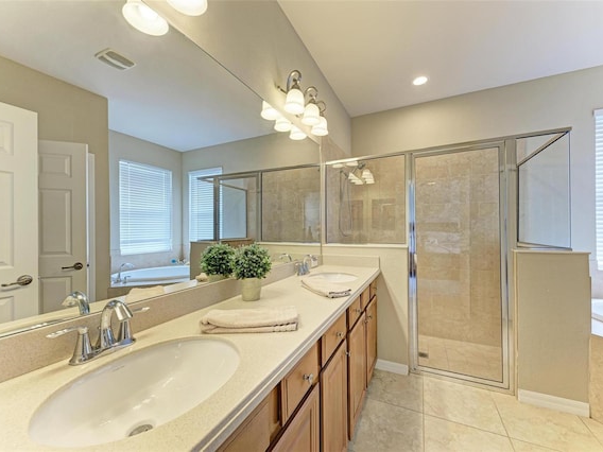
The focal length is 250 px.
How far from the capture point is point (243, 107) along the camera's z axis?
1.42 m

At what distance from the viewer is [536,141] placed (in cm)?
181

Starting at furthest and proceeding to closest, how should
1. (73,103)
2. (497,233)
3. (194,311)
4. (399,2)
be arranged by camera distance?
(497,233) > (399,2) > (194,311) > (73,103)

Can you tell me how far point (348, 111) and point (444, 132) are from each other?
3.65 feet

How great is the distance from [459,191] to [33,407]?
9.74 feet

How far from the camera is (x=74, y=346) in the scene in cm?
70

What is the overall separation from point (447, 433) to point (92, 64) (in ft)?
7.82

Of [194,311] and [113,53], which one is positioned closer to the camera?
[113,53]

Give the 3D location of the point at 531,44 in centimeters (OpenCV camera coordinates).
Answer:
(181, -143, 186)

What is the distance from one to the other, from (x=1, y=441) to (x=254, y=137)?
56.5 inches

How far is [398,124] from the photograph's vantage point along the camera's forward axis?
2.87 metres

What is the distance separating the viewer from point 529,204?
1.89 m

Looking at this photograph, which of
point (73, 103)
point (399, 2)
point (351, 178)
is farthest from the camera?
point (351, 178)

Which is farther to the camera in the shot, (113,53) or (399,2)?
(399,2)

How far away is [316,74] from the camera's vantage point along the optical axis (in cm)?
221

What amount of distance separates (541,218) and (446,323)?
134cm

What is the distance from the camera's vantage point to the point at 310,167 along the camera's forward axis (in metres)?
2.14

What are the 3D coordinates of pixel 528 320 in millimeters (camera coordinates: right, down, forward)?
(1608, 672, 1670)

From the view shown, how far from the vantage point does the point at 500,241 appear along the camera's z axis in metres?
1.94

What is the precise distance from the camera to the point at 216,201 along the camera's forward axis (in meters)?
1.27

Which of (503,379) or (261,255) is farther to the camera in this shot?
(503,379)

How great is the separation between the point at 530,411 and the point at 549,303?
0.73m

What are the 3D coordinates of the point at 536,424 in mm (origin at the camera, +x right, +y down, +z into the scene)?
(1460, 1233, 1459)
